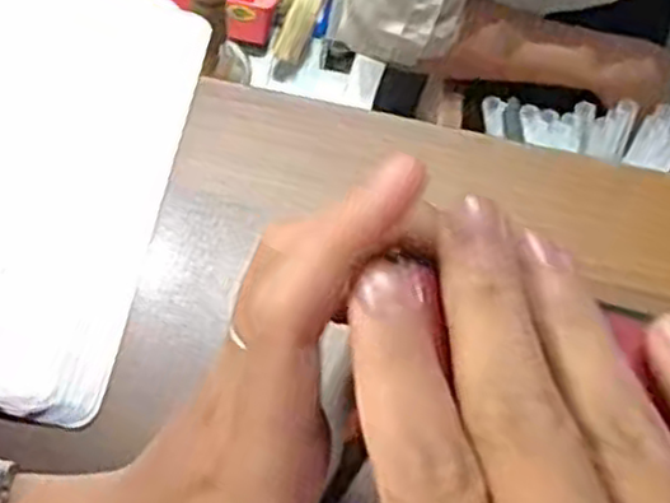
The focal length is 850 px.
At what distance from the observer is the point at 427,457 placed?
15.9 centimetres

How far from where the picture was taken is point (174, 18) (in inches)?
18.23

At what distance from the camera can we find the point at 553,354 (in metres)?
0.173

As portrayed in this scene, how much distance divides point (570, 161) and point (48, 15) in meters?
0.282

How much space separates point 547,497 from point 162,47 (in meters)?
0.359

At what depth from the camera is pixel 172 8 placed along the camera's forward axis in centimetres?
46.6

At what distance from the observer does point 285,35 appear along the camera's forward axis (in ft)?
6.262

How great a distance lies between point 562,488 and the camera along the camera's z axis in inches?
6.14

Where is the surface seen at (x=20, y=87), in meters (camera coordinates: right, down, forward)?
(-0.167, -0.088, 0.429)

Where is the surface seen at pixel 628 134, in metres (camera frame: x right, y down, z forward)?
(0.194, -0.085, 0.660)

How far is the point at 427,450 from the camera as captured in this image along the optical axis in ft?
0.524

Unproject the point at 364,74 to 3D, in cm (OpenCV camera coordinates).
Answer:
(2.9, -20.4, 100.1)

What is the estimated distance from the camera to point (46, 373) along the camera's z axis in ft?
1.180

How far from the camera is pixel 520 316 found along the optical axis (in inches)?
6.90
